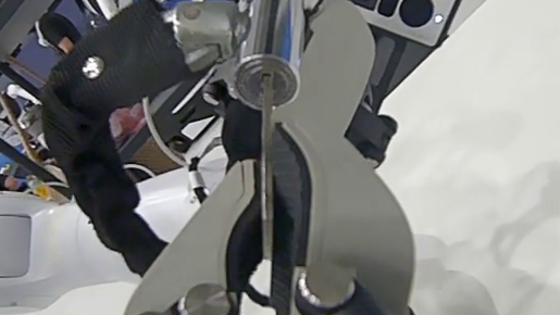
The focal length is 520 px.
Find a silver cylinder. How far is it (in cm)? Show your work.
Pixel: (273, 43)
Endpoints: (245, 37), (303, 43)
Span in the image = √((303 - 245)² + (43 - 37)²) = 58 px
Actual span ≈ 1.6 cm
Distance = focal length × actual span / span in the image = 520 × 1.6 / 58 = 14.3 cm
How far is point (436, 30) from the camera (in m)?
0.269
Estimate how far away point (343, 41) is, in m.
0.186
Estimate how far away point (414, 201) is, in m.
0.510
